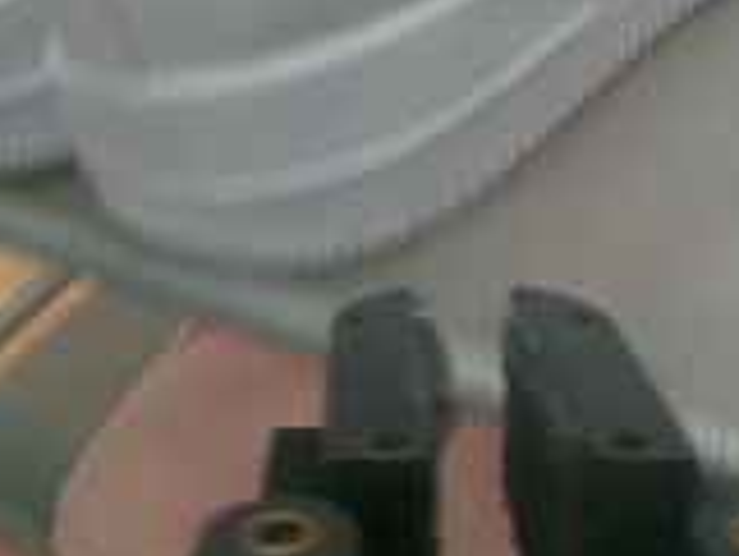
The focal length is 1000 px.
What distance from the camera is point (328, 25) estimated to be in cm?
15.4

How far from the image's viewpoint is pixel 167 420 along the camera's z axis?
1.216 feet

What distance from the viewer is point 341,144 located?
0.161 metres

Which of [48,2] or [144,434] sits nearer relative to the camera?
[48,2]

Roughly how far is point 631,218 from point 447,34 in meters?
0.044

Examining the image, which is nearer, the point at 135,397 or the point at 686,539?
the point at 686,539

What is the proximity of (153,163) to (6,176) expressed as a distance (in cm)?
6.1

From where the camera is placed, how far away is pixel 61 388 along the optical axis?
445 millimetres

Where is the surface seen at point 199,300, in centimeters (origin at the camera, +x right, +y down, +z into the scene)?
(-2.8, 0.4, 16.8)

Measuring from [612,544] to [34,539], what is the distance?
343 mm

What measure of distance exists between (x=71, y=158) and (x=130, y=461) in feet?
0.574

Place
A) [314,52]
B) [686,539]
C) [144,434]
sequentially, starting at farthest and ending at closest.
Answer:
[144,434], [314,52], [686,539]

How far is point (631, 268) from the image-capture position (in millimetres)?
162

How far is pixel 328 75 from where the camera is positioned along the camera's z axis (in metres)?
0.155

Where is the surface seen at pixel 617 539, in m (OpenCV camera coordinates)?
(0.019, 0.021, 0.077)

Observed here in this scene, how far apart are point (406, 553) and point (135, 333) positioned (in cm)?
39.8

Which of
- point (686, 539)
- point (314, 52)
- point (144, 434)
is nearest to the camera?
point (686, 539)

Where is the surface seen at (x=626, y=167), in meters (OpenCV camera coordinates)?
(0.047, -0.020, 0.182)

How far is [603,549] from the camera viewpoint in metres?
0.077

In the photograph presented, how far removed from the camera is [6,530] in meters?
0.385

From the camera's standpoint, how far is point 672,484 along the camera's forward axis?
0.076 meters

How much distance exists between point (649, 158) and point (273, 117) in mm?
71

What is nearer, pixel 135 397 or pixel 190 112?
pixel 190 112
